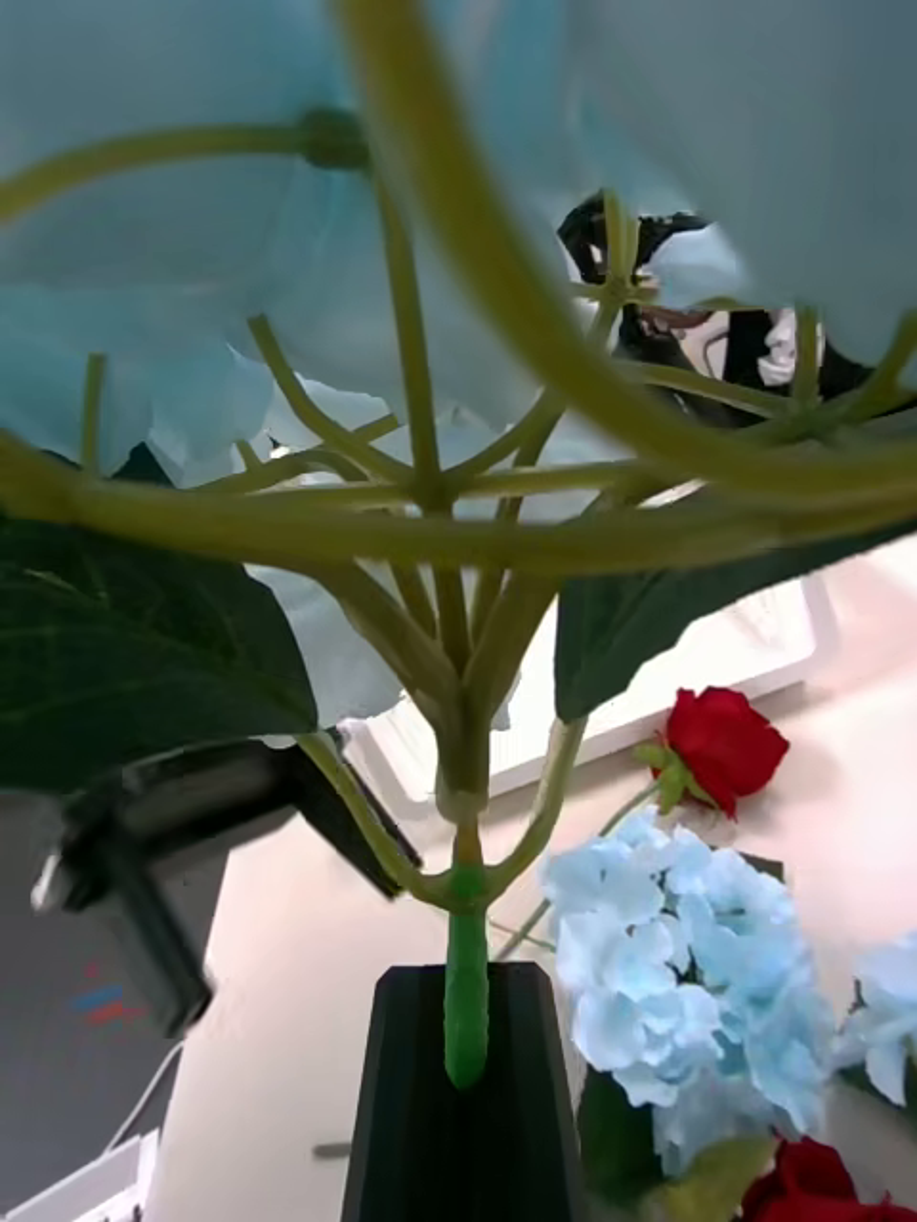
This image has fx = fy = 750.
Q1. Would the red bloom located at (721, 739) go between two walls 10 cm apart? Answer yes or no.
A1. yes

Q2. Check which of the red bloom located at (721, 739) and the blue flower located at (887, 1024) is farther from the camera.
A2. the red bloom

